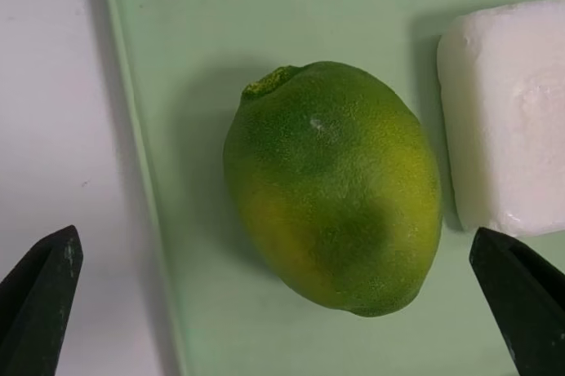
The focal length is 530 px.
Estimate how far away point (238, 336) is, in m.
0.206
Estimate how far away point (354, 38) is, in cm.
20.7
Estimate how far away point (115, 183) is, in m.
0.198
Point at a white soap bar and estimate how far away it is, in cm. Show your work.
Position in the image: (522, 51)
Endpoints: (516, 4), (545, 232)
Apparent size = sqrt((545 - 516)**2 + (232 - 4)**2) = 230 px
True size ~ 8.4 cm
Depth = focal length * true size / apparent size = 530 * 8.4 / 230 = 19.4 cm
